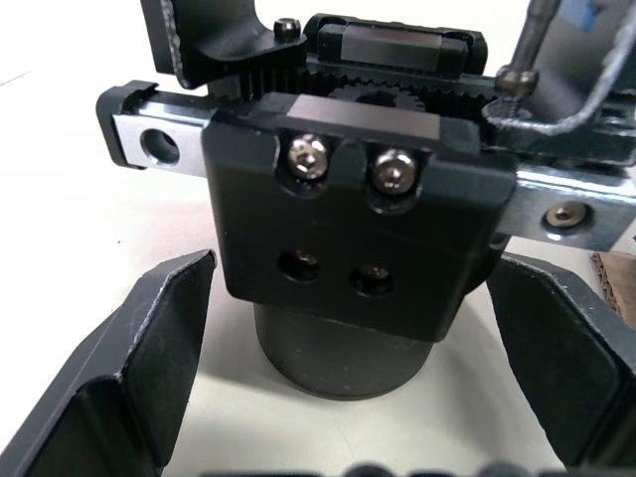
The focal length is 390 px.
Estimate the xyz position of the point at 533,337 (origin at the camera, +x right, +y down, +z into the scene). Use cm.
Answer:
(4.2, 2.0, 7.5)

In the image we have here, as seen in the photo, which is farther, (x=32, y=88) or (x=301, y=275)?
(x=32, y=88)

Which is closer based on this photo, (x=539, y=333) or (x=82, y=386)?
(x=82, y=386)

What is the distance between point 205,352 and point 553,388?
7.5cm

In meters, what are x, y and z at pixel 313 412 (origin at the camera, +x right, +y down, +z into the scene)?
(-0.001, 0.039, 0.086)

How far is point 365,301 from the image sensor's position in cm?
5.7

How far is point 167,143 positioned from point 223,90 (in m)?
0.01

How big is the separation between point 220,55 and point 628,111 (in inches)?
2.32

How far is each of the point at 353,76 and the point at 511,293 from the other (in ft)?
0.18

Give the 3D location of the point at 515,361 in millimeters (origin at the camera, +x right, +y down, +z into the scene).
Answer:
(41, 26, 80)

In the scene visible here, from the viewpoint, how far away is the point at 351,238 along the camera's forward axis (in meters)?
0.05

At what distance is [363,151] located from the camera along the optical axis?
48 millimetres

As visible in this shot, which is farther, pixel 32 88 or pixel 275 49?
pixel 32 88

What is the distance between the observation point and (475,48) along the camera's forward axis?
71mm

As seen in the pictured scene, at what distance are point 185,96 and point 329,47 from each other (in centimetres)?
2.9

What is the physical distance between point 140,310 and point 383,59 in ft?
0.20

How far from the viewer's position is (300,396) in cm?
8.9

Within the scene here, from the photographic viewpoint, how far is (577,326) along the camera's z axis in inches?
2.48

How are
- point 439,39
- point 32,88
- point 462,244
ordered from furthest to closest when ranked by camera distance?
point 32,88
point 439,39
point 462,244

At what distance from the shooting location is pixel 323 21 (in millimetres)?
75

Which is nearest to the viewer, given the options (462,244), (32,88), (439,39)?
(462,244)

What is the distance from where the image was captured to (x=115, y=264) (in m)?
0.11

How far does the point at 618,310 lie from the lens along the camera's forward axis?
0.339 ft
